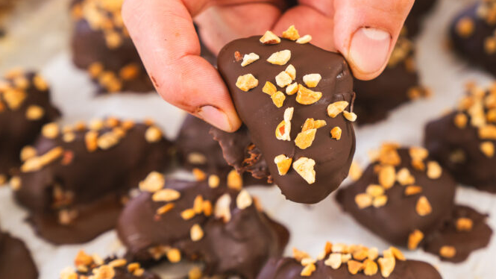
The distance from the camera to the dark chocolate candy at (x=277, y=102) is 20.5cm.
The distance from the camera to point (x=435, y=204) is 28.0cm.
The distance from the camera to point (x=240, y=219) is 26.5cm.
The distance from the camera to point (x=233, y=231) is 26.4cm.
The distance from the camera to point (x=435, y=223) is 28.0cm.
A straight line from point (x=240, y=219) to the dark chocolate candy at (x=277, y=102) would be 7.3cm long.
